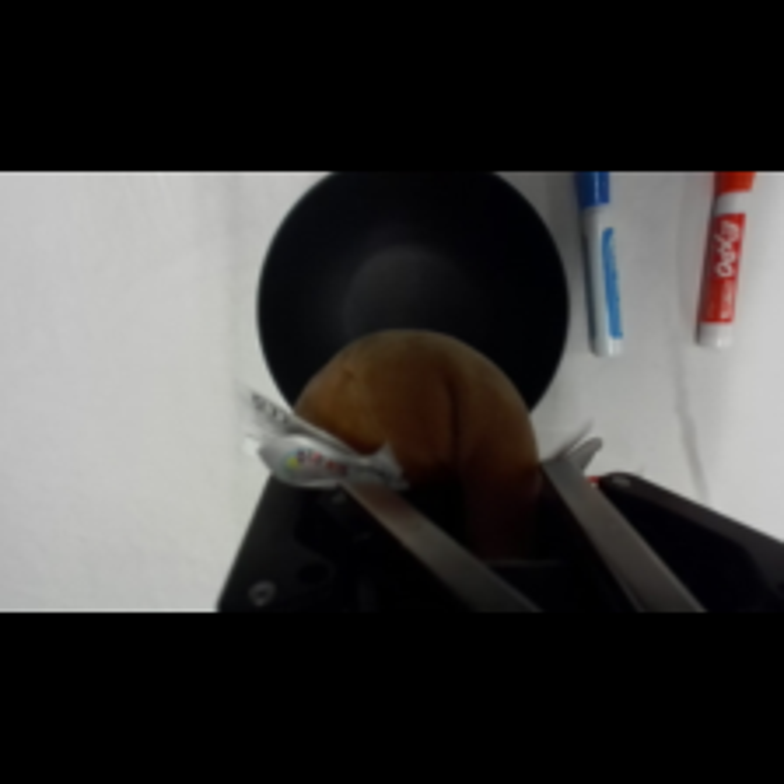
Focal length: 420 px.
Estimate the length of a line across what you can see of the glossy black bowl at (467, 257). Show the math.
Real size: about 16.7 cm
Edge pixels: (264, 285), (565, 289)
Size in the image = sqrt((565 - 264)^2 + (289 - 285)^2) = 301 px
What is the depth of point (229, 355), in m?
0.31
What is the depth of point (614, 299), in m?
0.27
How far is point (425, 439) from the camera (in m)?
0.12
